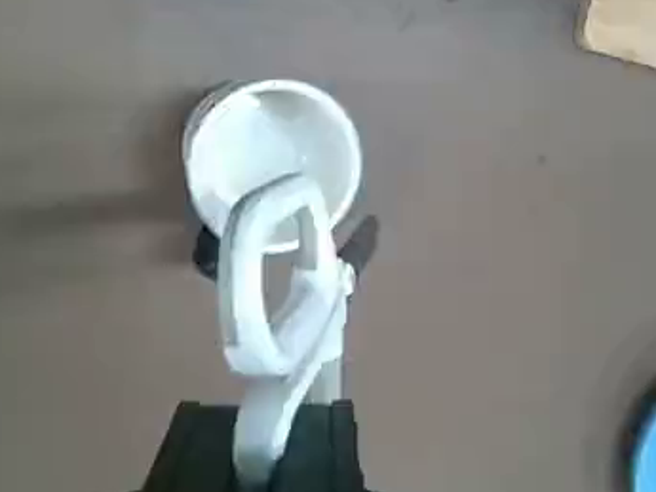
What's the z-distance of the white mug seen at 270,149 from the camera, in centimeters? 44.6 centimeters
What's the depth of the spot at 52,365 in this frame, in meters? 0.478 meters
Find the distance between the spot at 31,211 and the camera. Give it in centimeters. 45.0 centimeters
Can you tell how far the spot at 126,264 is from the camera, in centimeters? 47.5 centimeters
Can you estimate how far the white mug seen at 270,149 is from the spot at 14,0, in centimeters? 17.3 centimeters
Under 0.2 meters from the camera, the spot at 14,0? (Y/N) N
